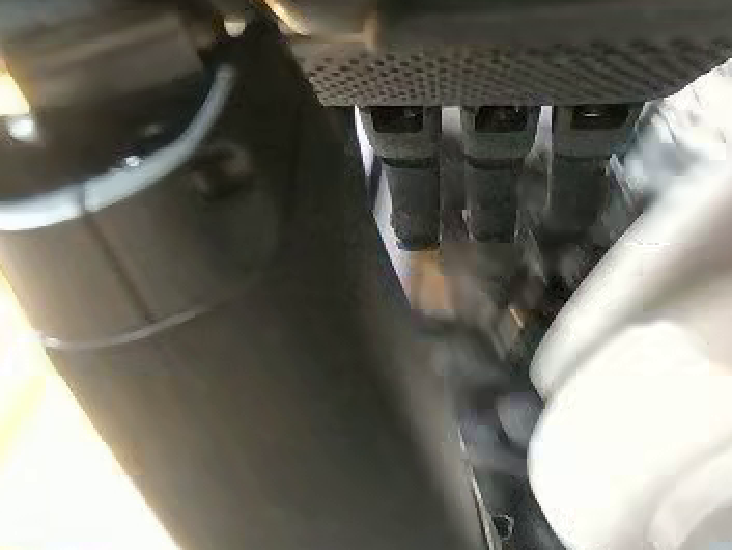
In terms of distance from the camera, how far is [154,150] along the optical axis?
0.051 m

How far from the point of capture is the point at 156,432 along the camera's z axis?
62 mm

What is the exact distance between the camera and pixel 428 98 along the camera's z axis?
8.6cm

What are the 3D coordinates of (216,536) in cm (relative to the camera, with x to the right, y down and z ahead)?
(-1.7, 2.9, 6.9)

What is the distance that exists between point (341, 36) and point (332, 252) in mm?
21

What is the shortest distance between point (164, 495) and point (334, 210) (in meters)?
0.035

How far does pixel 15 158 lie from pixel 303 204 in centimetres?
2.2

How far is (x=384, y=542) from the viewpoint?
2.98 inches

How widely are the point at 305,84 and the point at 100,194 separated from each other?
0.022 meters

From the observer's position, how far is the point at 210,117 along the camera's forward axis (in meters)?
0.051

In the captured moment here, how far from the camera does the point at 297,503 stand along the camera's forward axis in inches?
2.65

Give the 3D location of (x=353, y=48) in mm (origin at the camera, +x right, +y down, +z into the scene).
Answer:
(-1, -23, 70)

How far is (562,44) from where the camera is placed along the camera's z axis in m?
0.066

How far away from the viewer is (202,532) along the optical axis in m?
0.069

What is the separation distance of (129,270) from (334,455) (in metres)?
0.028

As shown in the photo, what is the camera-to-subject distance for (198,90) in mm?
52

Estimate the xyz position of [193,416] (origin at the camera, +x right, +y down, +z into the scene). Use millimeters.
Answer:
(-16, 13, 60)

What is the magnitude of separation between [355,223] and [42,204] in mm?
27
